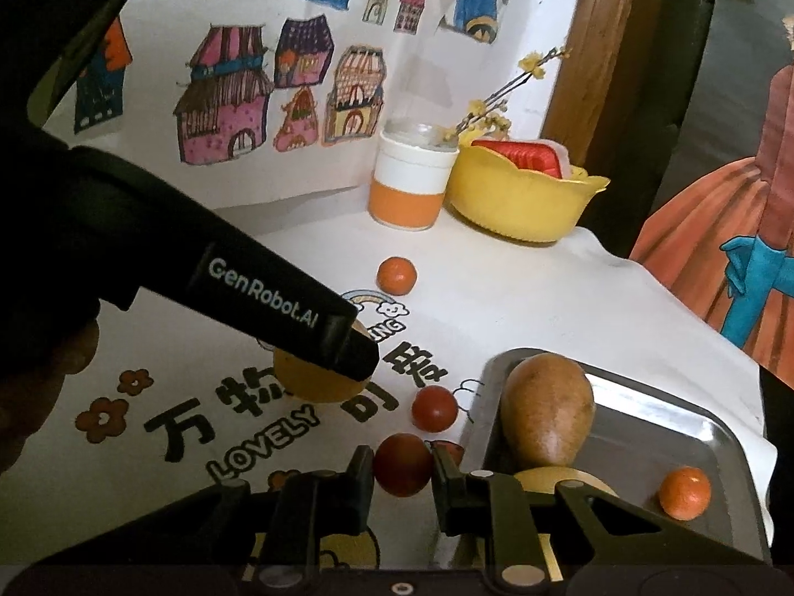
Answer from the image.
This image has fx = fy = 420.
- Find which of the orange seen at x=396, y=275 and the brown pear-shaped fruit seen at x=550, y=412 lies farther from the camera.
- The orange
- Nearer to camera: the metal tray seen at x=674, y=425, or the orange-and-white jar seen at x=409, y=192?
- The metal tray
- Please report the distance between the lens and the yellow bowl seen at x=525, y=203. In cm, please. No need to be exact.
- Roughly 41 centimeters
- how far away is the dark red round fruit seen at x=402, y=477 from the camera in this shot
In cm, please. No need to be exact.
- Roughly 13 centimeters
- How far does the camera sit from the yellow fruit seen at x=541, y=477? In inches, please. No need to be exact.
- Roughly 6 inches
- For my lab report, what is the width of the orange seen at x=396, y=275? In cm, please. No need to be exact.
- Roughly 3 centimeters
